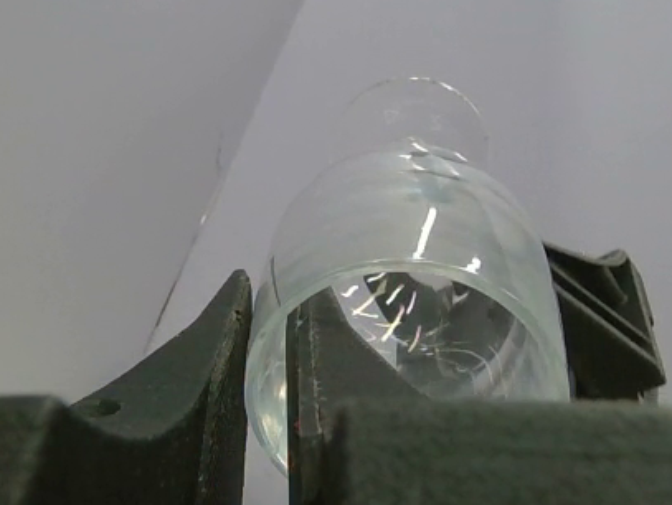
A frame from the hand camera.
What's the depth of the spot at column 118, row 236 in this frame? 775mm
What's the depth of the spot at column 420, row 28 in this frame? 702mm
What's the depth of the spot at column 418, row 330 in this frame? 170mm
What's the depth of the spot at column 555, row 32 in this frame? 629mm
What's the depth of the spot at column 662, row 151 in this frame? 593mm
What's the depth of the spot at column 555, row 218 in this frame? 650mm
